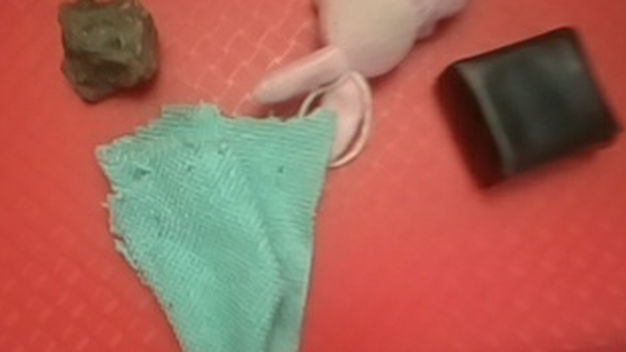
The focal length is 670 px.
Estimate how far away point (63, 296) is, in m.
0.221
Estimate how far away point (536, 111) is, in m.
0.211
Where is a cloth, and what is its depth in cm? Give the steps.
Location: (212, 204)
Edges: (117, 241), (310, 253)
Size in the image = sqrt((310 - 117)^2 + (253 - 241)^2) = 193 px
Actual size: about 6.3 cm
Distance from the camera = focal length * actual size / size in the image = 670 * 6.3 / 193 = 21.9 cm
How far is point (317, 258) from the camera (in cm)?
22.6
